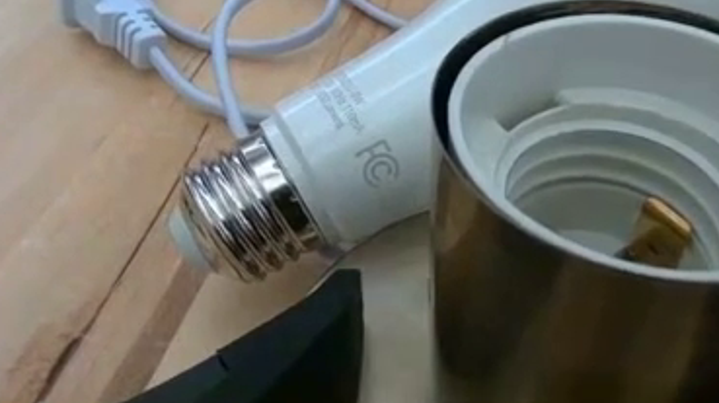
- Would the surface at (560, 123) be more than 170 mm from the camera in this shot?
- no
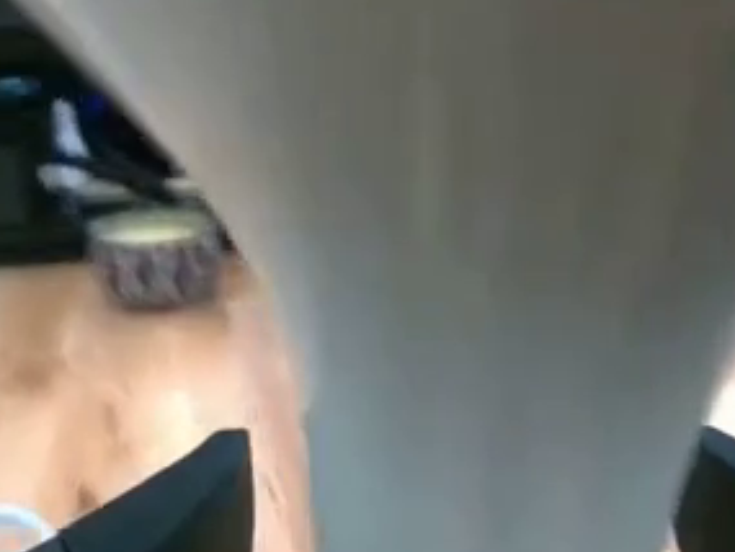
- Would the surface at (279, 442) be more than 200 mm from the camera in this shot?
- yes
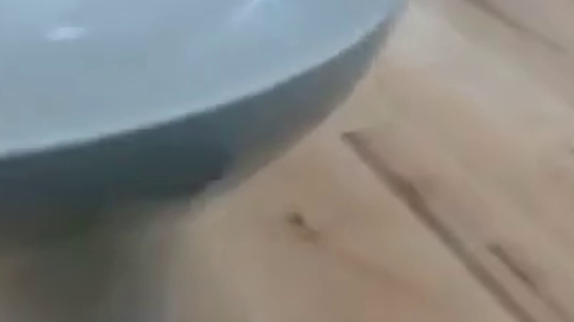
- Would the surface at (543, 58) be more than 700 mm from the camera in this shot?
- no
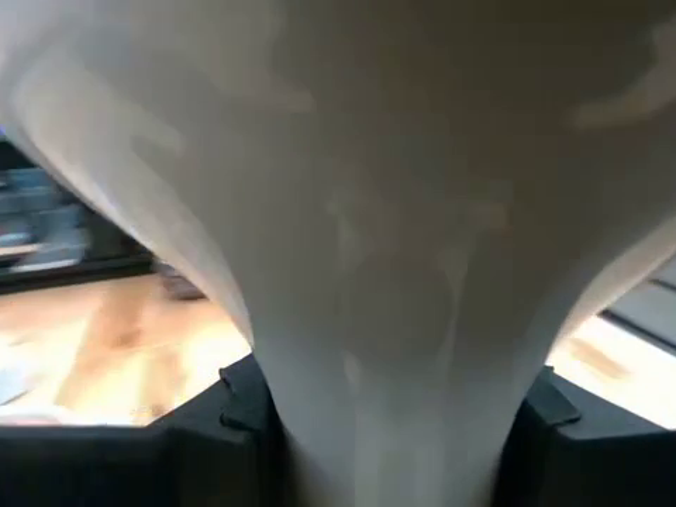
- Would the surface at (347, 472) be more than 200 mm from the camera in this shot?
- no
